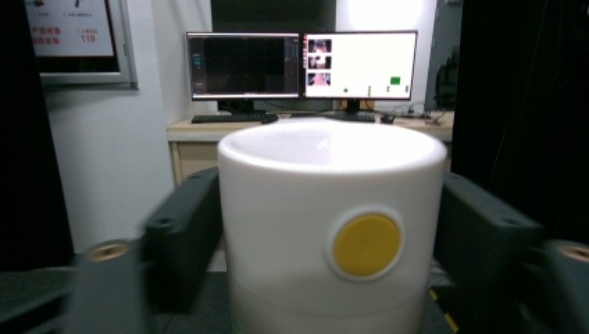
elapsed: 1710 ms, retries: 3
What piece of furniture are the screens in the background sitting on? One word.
desk
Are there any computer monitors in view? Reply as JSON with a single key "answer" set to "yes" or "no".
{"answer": "yes"}
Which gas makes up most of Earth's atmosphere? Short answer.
nitrogen
Say the depth of point (x=411, y=24). In inches, please. No need to be exact.
123 in.
How far from point (x=370, y=56) is the white cup located at (x=332, y=230), in inches? No need to be exact.
67 in.
Using depth, how far is point (x=49, y=36) from point (x=468, y=255), in inches? No need to be exact.
65 in.
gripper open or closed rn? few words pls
open, around the white object
Estimate the camera's range to point (x=285, y=56). In inches, please. No need to be exact.
64 in.
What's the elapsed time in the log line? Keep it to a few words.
1710 ms
